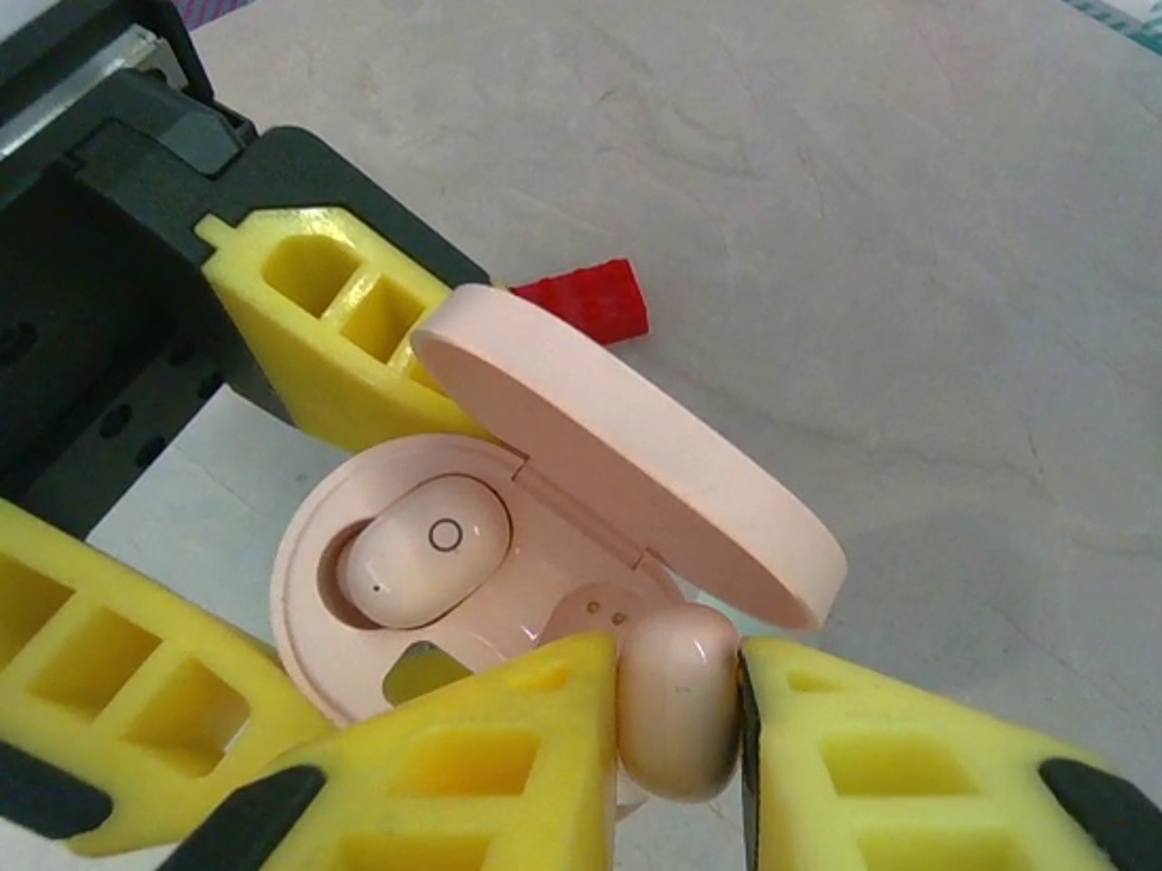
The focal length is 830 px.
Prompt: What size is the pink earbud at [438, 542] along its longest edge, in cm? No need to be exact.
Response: 2 centimetres

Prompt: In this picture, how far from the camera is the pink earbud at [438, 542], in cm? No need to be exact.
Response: 10 centimetres

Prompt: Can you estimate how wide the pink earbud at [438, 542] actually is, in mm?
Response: 14 millimetres

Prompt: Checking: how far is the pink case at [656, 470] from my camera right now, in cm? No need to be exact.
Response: 8 centimetres

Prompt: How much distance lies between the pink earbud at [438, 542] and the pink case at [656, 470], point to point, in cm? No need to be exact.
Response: 3 centimetres

